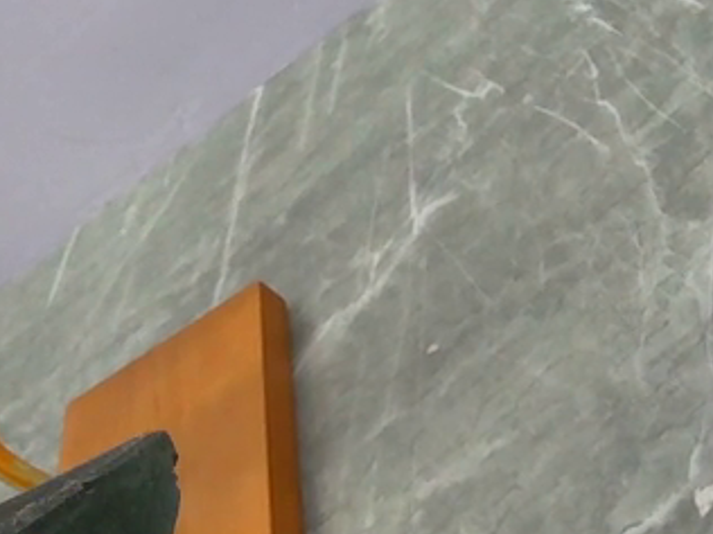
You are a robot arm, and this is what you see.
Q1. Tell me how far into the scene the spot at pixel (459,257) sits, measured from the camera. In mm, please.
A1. 397 mm.

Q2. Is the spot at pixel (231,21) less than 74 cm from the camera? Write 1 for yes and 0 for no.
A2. 1

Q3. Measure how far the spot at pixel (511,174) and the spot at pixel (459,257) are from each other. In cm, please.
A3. 4.3 cm.

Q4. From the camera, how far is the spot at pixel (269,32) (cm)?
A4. 58.6 cm.

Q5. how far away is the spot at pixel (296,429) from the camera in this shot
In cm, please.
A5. 39.9 cm.

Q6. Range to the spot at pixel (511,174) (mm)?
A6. 407 mm.

